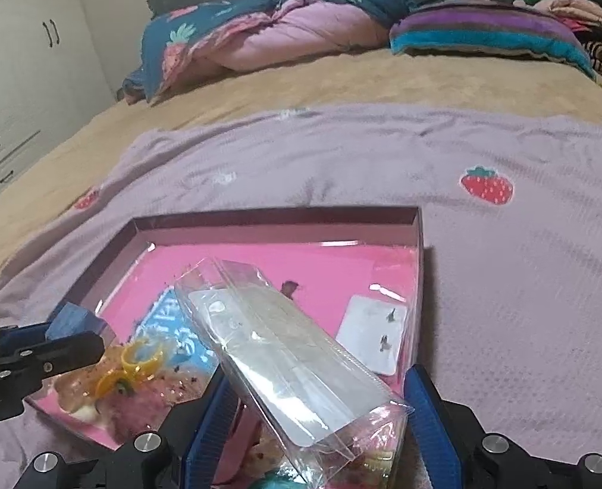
In this image, the depth of pixel (117,156) is roughly 78.5 centimetres.
Pixel (254,109) has a depth from the camera of 75.8 centimetres.
The extra depth of pixel (597,366) over pixel (479,486) is 10.6 centimetres.
The camera sees pixel (175,25) at a depth of 112.4 centimetres.
